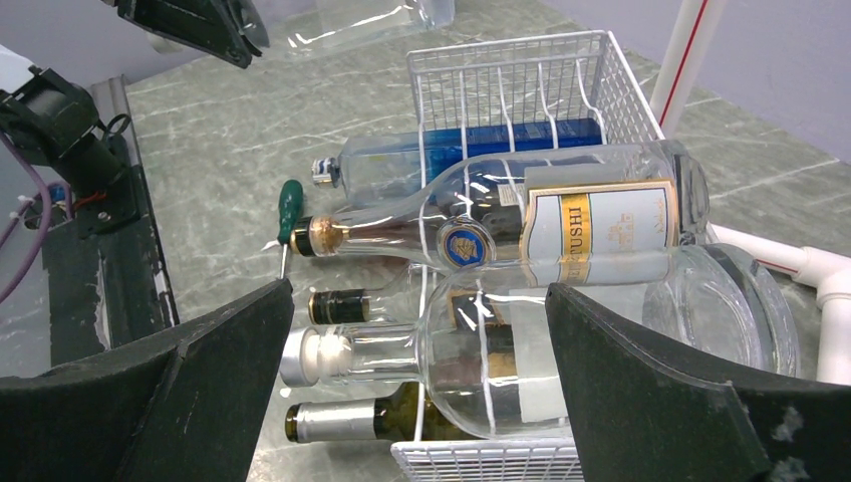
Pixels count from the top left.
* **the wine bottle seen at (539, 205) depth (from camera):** 9.7 in.
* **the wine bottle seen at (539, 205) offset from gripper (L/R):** Right 2.6 in.
